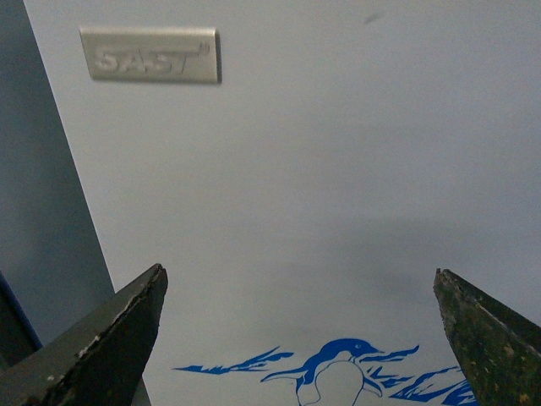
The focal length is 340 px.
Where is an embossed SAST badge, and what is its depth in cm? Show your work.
Location: (150, 54)
Edge pixels: (149, 82), (151, 29)
Size in pixels = √((151 - 149)² + (82 - 29)²) = 53 px
Actual size ≈ 2.8 cm
Depth = focal length · actual size / size in pixels = 340 · 2.8 / 53 = 18.0 cm
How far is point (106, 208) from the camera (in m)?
0.242
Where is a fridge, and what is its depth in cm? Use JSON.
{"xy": [322, 170], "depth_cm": 21.0}
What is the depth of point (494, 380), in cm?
7.8
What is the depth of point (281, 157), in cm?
20.9
